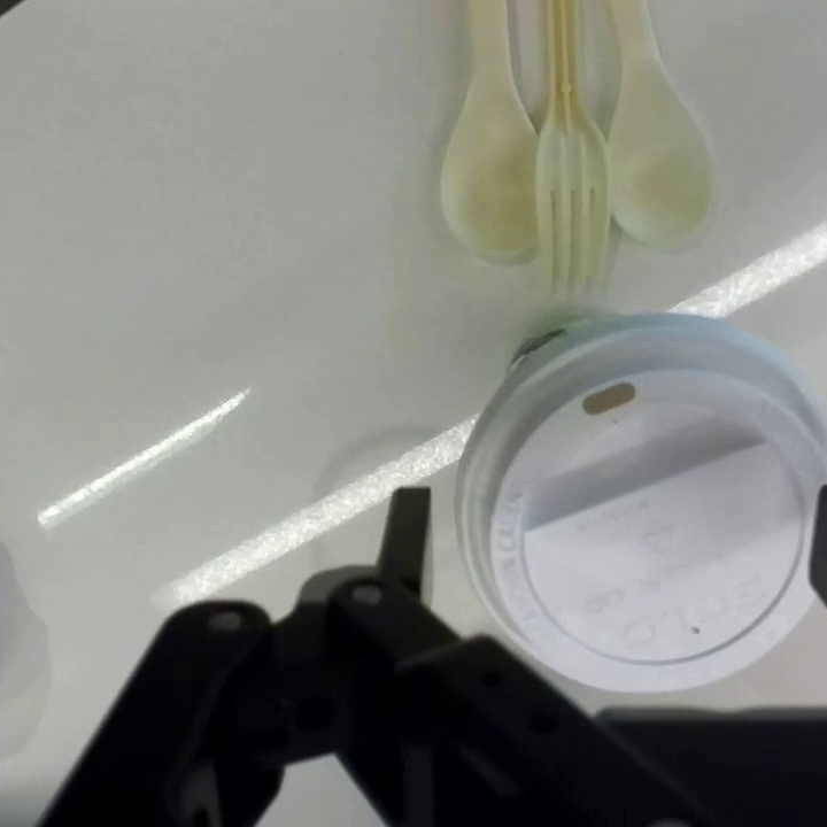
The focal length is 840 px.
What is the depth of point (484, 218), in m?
0.276
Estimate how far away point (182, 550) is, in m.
0.320
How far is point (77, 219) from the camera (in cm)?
28.5
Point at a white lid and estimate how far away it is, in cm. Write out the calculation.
Position in the image: (648, 469)
Edges: (601, 687), (688, 319)
Span in the image = √((688 - 601)² + (687 - 319)²) = 378 px
True span ≈ 8.4 cm
Depth = focal length × true span / span in the image = 840 × 8.4 / 378 = 18.7 cm
